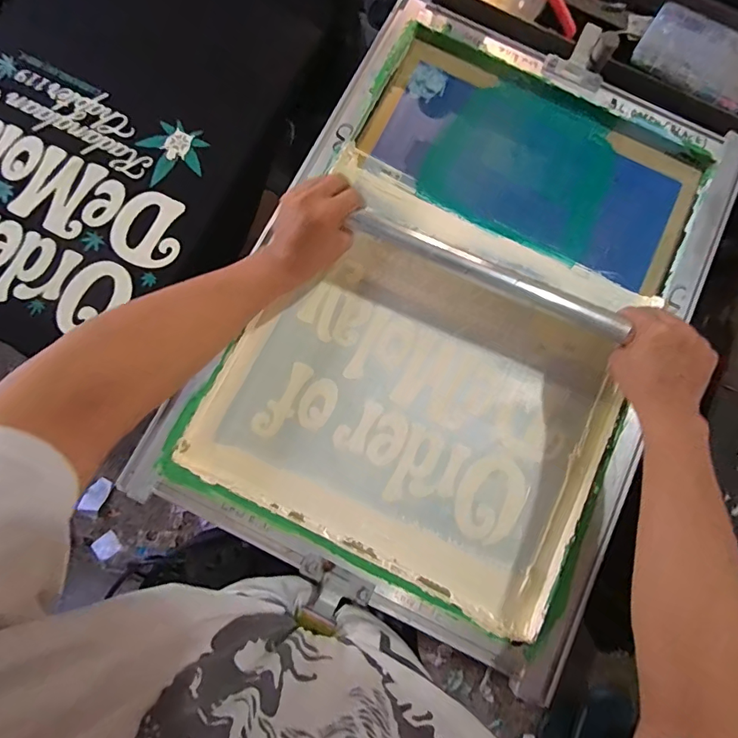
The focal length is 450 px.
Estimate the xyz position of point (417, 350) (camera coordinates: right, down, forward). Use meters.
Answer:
(0.064, -0.024, 0.564)

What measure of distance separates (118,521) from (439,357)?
1298 millimetres

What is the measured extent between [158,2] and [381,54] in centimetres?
44.0

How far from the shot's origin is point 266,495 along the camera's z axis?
55.3 cm

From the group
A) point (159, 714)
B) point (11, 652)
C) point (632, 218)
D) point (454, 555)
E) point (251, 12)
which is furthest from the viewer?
point (251, 12)

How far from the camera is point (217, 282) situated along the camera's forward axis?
415mm

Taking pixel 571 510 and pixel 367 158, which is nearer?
pixel 571 510

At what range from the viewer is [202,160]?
605 mm

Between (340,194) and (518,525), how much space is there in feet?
1.405

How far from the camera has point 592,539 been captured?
20.10 inches

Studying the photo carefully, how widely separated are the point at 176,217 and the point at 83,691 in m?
0.518

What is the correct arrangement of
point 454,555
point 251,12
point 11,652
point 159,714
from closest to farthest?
point 11,652
point 159,714
point 454,555
point 251,12

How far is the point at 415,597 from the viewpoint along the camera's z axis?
51.2 cm

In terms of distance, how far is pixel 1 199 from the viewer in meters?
0.603

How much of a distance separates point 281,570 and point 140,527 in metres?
1.132

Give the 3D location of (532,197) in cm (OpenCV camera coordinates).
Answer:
(22.5, -23.5, 58.7)

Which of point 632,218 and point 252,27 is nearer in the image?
point 632,218

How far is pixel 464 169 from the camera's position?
1.939 ft

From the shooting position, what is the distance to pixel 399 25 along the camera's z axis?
59.9cm

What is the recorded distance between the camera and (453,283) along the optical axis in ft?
1.883

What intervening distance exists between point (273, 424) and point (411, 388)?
175 mm

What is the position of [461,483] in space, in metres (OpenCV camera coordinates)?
(0.113, 0.137, 0.545)

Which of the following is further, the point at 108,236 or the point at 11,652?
the point at 108,236
